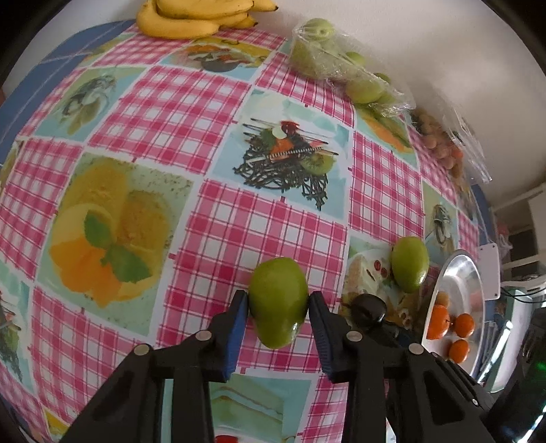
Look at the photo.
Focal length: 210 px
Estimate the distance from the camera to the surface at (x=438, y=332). 5.7 inches
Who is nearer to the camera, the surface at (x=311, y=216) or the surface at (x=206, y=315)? the surface at (x=206, y=315)
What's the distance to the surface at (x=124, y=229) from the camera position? 4.7 inches
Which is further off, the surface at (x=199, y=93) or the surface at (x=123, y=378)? the surface at (x=199, y=93)
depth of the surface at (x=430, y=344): 6.8 inches
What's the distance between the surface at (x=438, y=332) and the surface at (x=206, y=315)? 8.8 inches
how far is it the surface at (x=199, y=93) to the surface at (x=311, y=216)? 6.3 inches
